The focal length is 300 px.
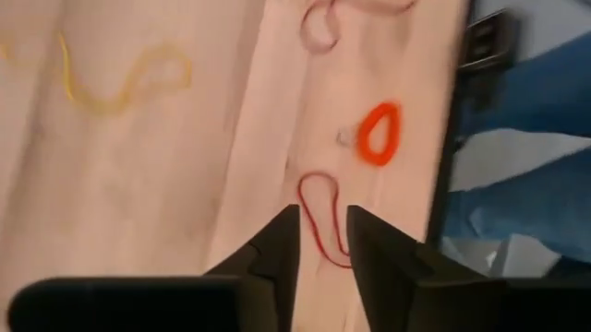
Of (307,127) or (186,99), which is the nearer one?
(186,99)

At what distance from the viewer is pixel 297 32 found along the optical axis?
0.258 m

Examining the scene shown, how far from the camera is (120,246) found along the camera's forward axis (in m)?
0.219

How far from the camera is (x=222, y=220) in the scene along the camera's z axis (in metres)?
0.239

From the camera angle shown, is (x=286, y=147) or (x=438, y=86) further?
(x=438, y=86)

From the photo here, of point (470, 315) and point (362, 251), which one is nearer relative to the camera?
point (470, 315)

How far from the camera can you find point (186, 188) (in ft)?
0.762

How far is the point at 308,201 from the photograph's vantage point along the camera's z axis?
0.848 ft

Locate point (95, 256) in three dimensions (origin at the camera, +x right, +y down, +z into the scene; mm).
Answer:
(-147, 64, 215)

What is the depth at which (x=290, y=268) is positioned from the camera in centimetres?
7.8

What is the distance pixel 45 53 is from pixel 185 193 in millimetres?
137

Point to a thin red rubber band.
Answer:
[319,217]

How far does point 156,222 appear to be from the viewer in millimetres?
226

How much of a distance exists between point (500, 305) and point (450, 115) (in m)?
0.300

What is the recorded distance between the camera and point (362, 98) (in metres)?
0.274

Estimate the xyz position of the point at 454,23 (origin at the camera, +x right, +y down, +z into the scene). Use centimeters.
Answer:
(16.0, -14.8, 30.2)

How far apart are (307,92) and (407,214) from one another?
0.485ft

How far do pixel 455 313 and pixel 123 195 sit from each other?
23.3 centimetres
